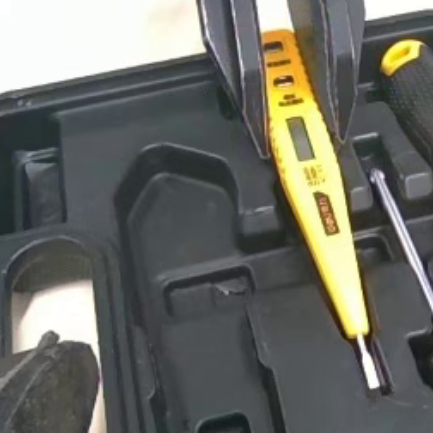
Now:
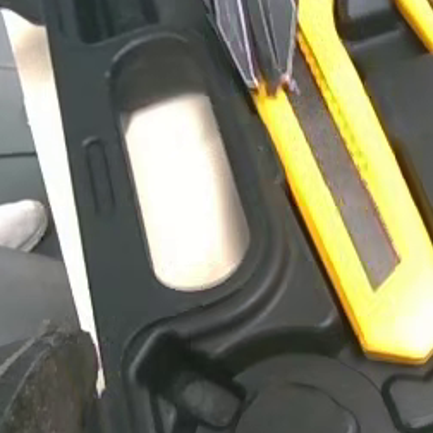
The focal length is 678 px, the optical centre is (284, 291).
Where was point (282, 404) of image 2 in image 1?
out of view
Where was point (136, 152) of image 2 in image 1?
[29, 338]
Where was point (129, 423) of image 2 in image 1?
out of view
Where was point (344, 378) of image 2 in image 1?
out of view
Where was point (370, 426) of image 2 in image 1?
out of view
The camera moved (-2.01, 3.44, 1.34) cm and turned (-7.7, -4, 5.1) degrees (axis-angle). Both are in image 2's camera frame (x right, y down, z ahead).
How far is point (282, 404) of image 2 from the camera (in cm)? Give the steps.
Match in image 1: out of view, so can't triangulate
Depth ≈ 15.0 cm
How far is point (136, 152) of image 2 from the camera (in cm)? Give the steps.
Match in image 1: (29, 338)
Lens distortion: small
Corrected for the turn = (29, 338) rotated by (7.7, 4, -5.1) degrees = (83, 267)
Disparity in y = 267 - 152 = 115 px
Pixels from centre = 267 - 291 = -24 px
Depth = (focal length * move down - pixels from centre * move ahead) / disparity = (678 * 3.44 - (-24) * 1.34) / 115 = (2332.32 - (-32.16)) / 115 = 2364.48 / 115 = 20.6 cm
